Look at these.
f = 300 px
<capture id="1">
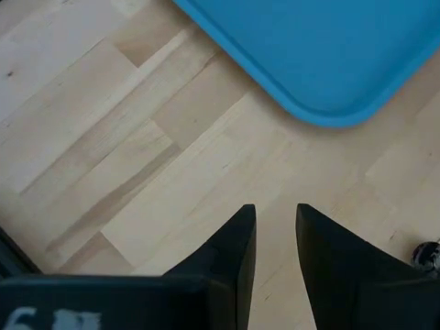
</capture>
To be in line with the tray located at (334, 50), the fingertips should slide 8.2 cm to the right.
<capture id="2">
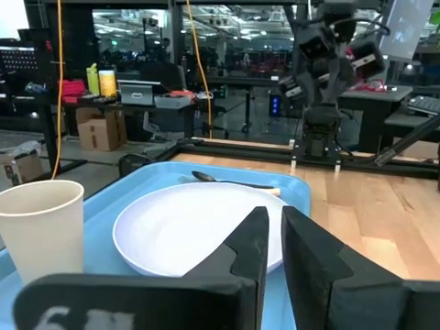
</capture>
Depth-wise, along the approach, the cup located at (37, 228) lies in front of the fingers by 14.4 cm.
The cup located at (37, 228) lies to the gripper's left.
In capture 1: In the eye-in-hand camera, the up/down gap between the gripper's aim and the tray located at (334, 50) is 6.5 cm up.
